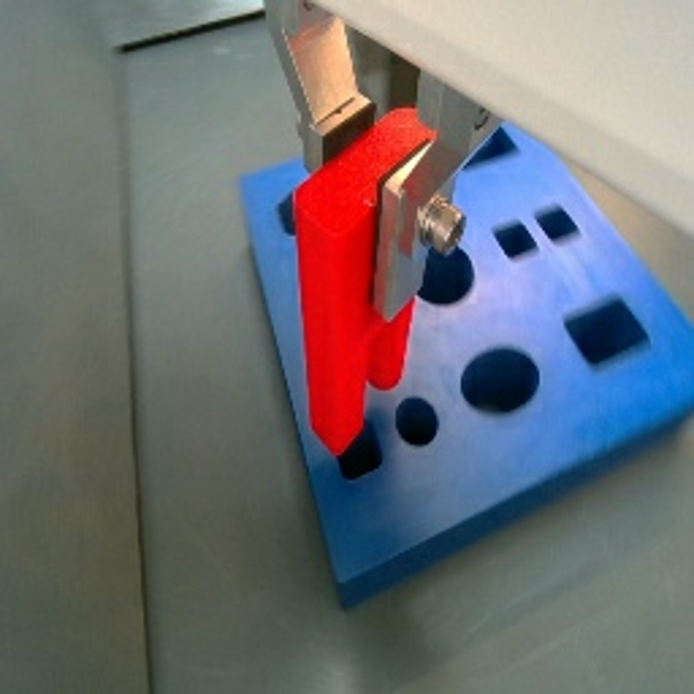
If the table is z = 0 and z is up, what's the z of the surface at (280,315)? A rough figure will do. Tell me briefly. Measured up from the table, the surface at (280,315) is at 2 in.
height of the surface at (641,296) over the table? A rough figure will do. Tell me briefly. Relative to the table, the height of the surface at (641,296) is 2 in.
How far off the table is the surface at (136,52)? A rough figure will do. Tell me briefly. Relative to the table, the height of the surface at (136,52) is 0 in.
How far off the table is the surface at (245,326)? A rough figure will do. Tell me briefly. The surface at (245,326) is 0 in above the table.
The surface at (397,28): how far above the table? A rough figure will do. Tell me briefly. Relative to the table, the height of the surface at (397,28) is 8 in.
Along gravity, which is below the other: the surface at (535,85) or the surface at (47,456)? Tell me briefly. Of the surface at (535,85) and the surface at (47,456), the surface at (47,456) is lower.
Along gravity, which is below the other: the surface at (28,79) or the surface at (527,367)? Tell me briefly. Of the surface at (28,79) and the surface at (527,367), the surface at (527,367) is lower.
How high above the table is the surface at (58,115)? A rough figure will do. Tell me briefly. Measured up from the table, the surface at (58,115) is at 2 in.
